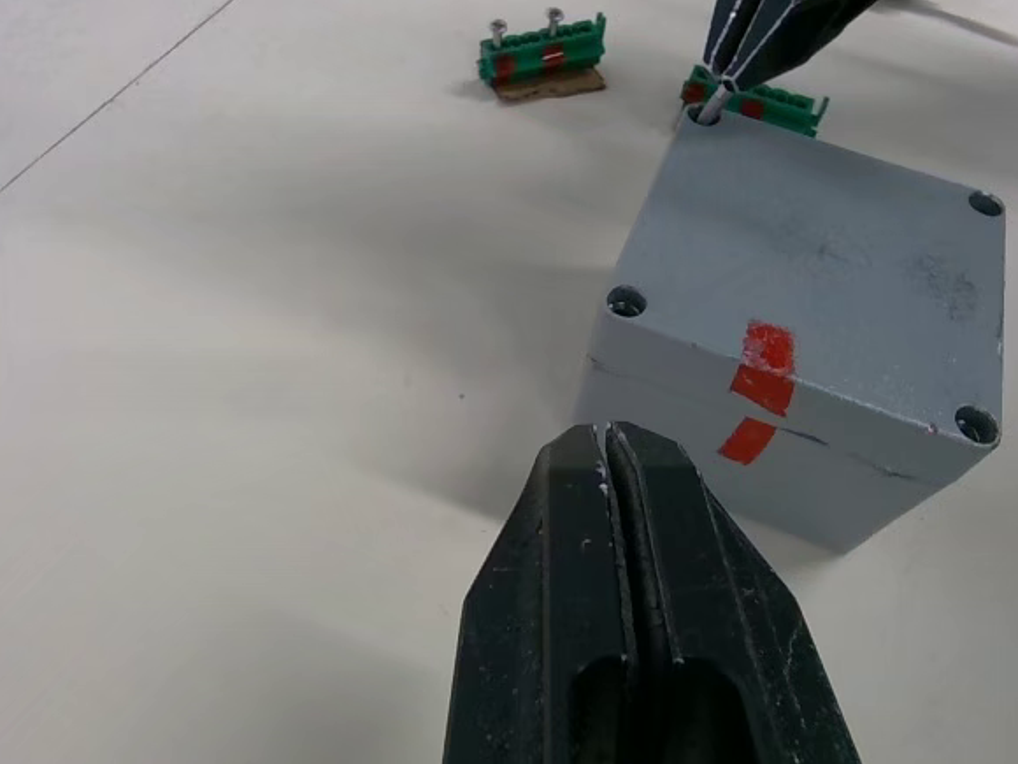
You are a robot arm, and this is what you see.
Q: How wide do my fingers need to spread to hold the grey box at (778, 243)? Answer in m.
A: About 0.076 meters.
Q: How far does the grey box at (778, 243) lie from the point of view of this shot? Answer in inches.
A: About 5.8 inches.
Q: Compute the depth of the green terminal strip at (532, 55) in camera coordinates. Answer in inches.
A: About 9.8 inches.
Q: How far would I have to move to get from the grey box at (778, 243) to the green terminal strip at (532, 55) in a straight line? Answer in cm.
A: About 14.7 centimeters.
